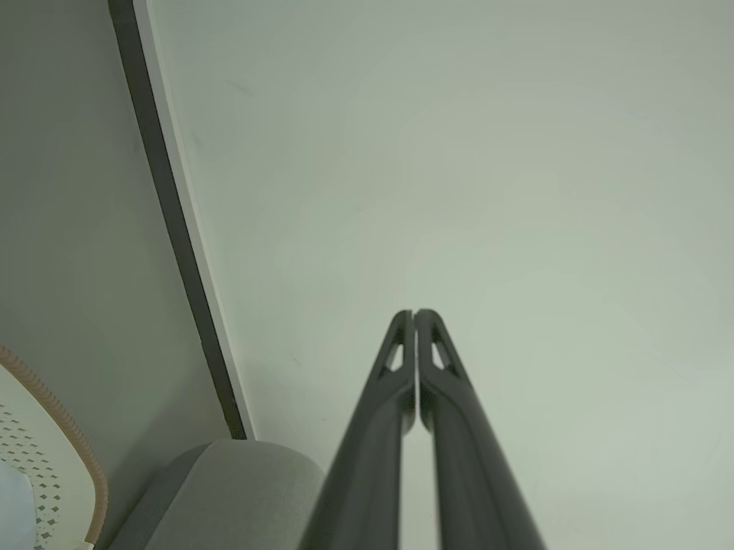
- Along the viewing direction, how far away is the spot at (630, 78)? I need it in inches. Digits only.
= 21.9
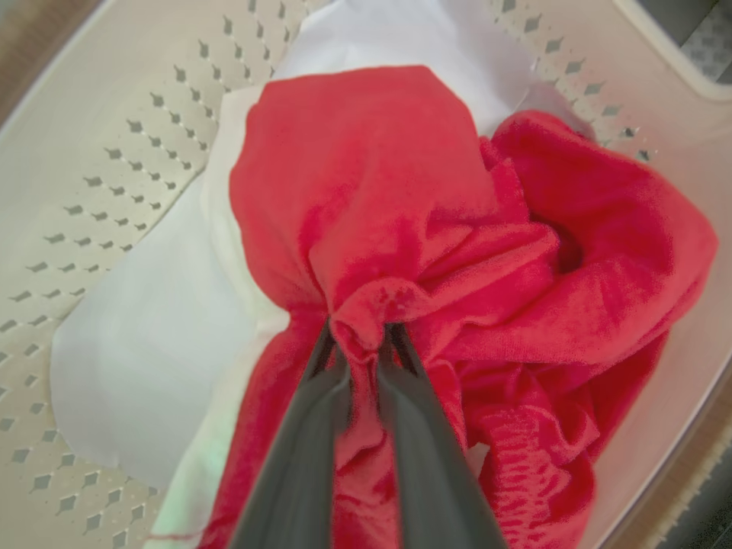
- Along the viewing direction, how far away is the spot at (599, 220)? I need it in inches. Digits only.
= 5.6
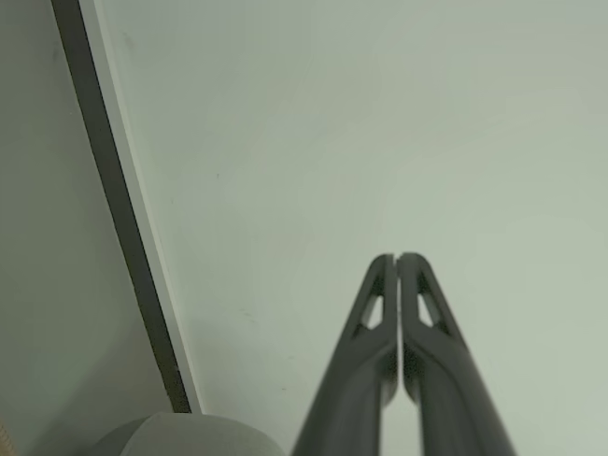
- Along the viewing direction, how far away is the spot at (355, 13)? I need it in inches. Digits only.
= 24.7
